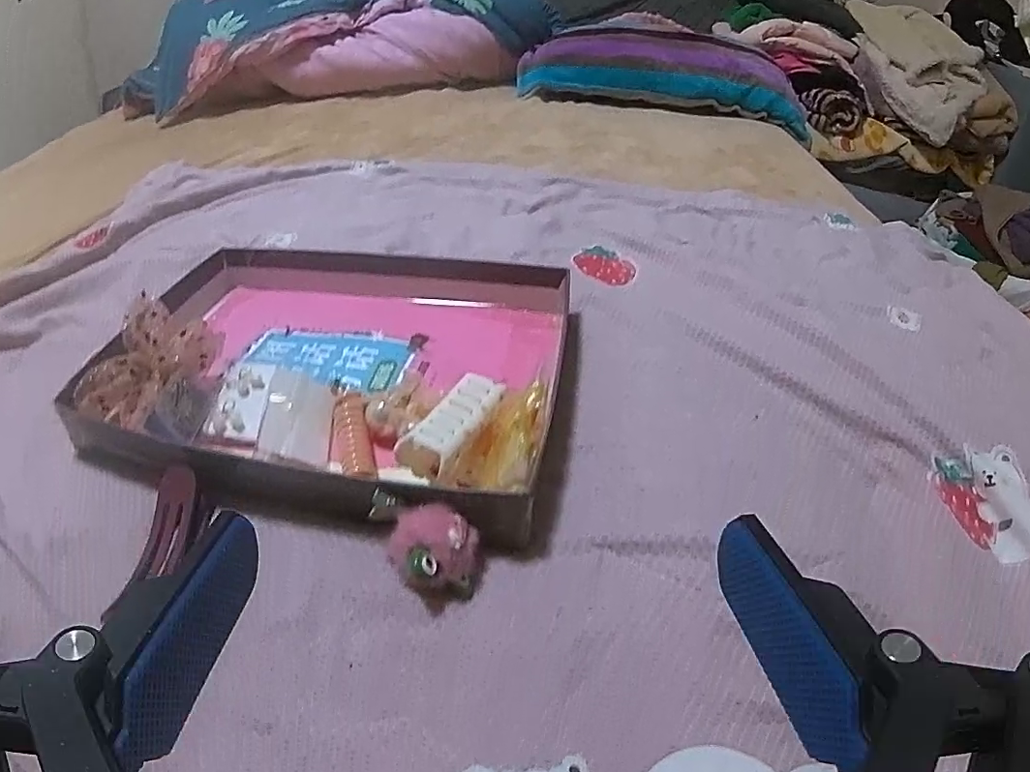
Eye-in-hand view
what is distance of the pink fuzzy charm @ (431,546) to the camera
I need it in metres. Around 0.24 metres.
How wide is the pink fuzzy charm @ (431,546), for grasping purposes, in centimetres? About 4 centimetres across.
